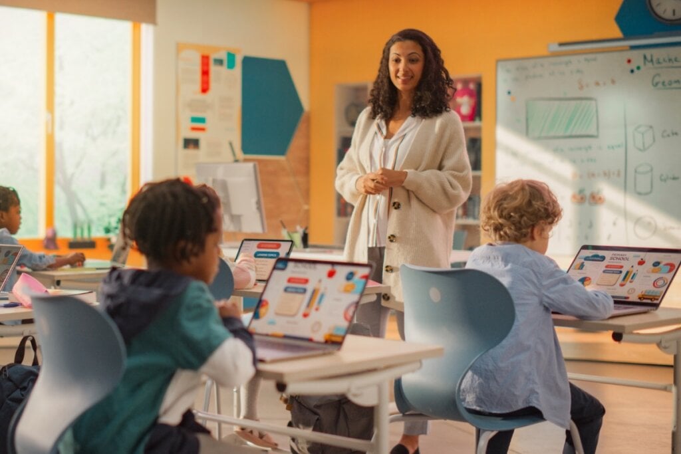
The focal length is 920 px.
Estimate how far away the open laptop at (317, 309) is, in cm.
208.0
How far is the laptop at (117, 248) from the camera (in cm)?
500.4
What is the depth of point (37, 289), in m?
3.009
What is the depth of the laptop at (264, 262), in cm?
361.3
